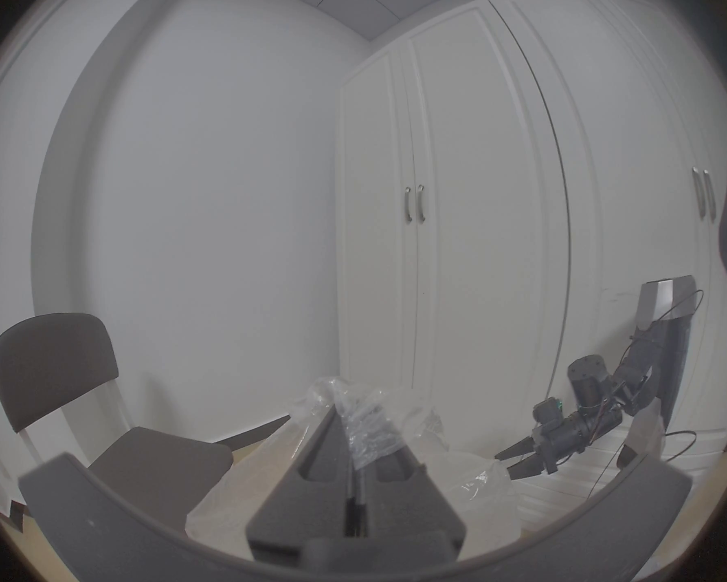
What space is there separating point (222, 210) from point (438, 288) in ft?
2.820

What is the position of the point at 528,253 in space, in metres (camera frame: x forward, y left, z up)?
(0.409, -0.379, 0.085)

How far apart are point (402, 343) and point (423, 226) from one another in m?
0.380

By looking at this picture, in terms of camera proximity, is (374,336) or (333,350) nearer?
(374,336)

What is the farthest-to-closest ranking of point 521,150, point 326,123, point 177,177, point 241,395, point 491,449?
point 326,123
point 241,395
point 177,177
point 491,449
point 521,150

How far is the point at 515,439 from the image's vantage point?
0.427 m

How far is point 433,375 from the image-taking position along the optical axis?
61.3cm

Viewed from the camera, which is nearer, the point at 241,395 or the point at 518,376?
the point at 518,376

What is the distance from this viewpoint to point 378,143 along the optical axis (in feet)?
2.198

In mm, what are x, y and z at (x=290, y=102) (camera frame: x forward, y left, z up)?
(838, 371, 990)

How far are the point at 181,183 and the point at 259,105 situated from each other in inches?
21.12

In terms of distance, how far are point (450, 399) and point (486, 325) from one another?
10.25 inches

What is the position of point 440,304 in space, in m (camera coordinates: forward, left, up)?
(0.584, -0.221, -0.037)

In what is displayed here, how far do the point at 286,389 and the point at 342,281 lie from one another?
2.103 feet

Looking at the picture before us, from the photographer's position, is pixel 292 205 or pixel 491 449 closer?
pixel 491 449

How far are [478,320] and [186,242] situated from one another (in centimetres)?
101.2

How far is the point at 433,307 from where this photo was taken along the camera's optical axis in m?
0.602

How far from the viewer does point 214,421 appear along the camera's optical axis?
2.360 feet

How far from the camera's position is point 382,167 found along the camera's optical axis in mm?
675

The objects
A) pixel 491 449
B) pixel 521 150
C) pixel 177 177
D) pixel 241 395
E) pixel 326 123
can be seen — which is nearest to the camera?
pixel 521 150

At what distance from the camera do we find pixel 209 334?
0.722 metres

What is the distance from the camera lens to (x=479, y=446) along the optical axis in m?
0.501

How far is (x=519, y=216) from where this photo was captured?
412mm
